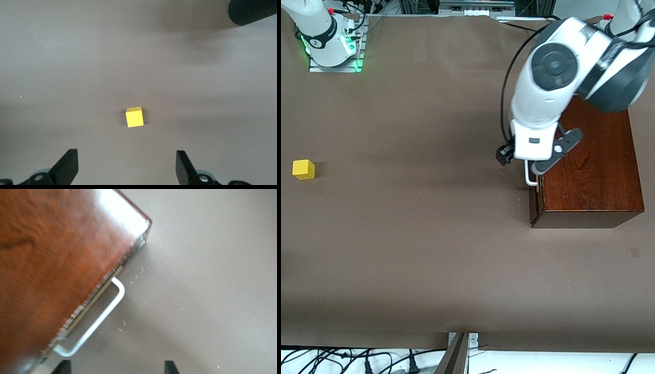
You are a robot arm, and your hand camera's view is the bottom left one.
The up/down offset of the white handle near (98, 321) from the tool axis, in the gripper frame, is 0.7 cm up.
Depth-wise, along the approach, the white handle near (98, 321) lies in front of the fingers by 17.6 cm.
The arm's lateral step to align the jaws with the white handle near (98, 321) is 4.6 cm to the left.
